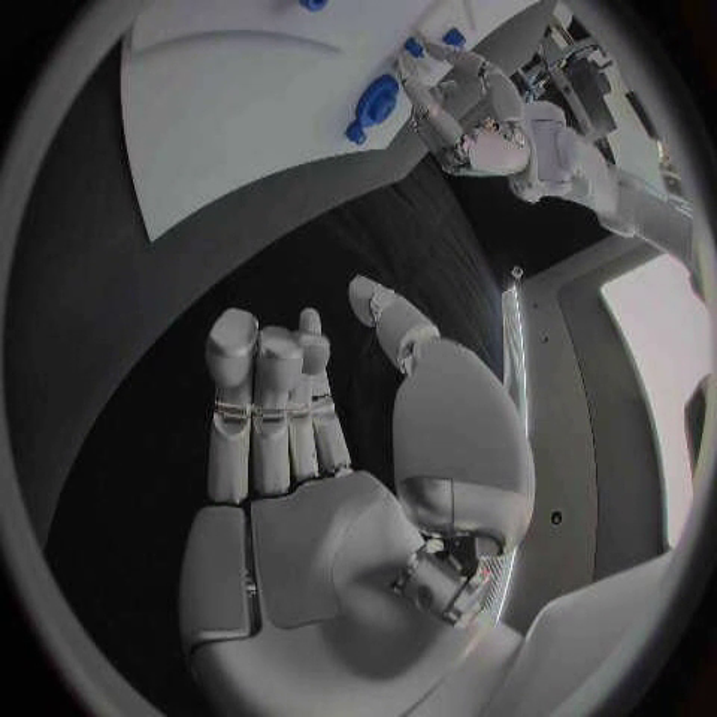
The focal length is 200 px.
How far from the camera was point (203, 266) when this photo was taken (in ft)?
0.624

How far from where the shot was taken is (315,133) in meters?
0.157

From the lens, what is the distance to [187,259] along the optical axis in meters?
0.157

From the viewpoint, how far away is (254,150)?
0.395 ft

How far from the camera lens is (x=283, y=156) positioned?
6.01 inches

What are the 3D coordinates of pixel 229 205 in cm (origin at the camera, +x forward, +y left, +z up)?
(16.0, 12.7, 12.4)

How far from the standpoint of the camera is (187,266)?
16.4 cm

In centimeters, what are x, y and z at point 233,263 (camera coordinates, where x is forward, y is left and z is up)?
(24.5, 17.0, 10.7)

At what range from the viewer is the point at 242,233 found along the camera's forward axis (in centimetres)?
21.5

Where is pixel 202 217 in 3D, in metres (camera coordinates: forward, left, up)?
(0.139, 0.141, 0.105)

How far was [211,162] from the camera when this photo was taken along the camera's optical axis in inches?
3.77

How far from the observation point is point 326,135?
17.0cm
